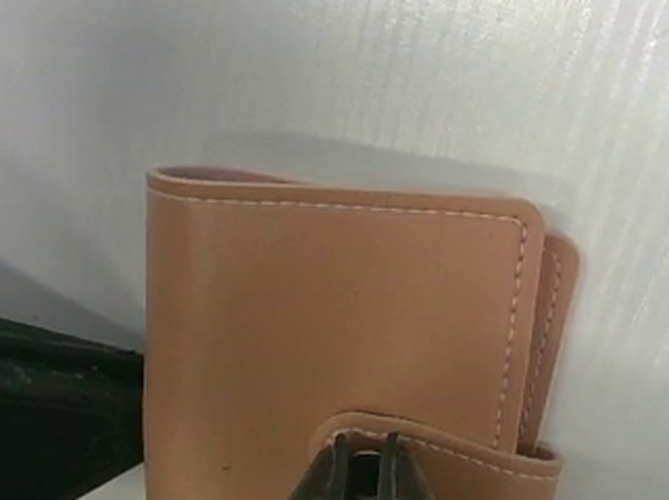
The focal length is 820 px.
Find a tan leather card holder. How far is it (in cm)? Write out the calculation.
Pixel: (315, 315)
Opposite edges: (146, 382), (546, 387)
Size in the image = sqrt((546 - 146)^2 + (387 - 382)^2) = 400 px
Real size ≈ 7.5 cm
Distance from the camera = focal length * real size / size in the image = 820 * 7.5 / 400 = 15.4 cm
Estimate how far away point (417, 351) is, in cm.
14.2
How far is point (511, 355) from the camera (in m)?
0.141
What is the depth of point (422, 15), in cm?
13.9
